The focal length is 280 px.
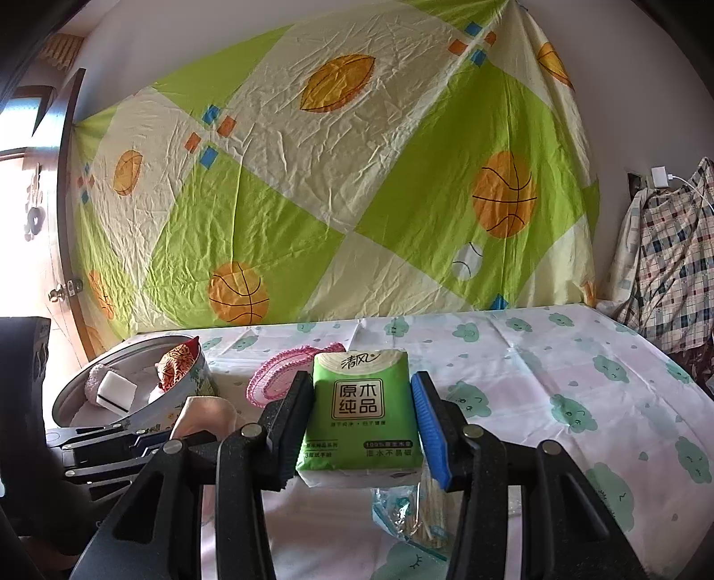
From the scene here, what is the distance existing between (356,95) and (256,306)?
450 mm

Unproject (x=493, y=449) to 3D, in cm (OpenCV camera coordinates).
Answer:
(3.8, 4.0, 6.3)

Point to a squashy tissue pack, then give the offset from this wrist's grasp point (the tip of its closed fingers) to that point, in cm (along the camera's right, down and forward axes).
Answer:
[363, 413], offset (0.0, 0.5, -2.8)

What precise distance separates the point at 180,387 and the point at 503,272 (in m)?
0.525

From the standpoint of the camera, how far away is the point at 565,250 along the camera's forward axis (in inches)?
15.77

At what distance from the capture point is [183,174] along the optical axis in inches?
17.18

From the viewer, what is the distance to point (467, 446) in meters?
0.068

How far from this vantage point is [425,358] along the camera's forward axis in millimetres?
357

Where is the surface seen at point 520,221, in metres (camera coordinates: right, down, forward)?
(0.292, -0.156, 0.420)

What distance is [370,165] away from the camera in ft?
1.360

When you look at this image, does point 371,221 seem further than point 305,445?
Yes

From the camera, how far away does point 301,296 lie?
1.718 feet

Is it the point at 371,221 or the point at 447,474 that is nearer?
the point at 447,474

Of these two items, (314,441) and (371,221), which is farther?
(371,221)

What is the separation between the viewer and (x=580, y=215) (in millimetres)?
360

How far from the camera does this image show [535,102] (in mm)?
327

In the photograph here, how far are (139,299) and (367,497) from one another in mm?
720

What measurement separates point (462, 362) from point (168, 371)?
1.215 ft
